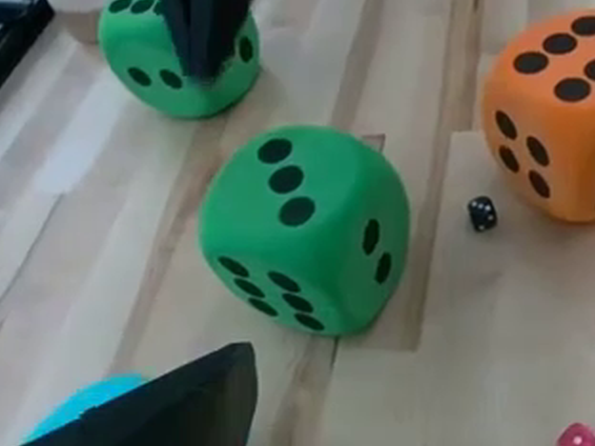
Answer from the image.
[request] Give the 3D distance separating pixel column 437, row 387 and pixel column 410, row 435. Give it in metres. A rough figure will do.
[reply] about 0.03 m
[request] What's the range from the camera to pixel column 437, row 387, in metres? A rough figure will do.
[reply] about 0.29 m
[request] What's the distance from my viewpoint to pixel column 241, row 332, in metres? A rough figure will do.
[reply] about 0.35 m
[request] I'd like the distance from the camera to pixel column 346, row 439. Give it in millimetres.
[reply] about 292 mm
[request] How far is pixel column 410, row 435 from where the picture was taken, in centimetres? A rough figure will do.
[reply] about 28 cm
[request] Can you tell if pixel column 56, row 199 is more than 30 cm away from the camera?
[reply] yes
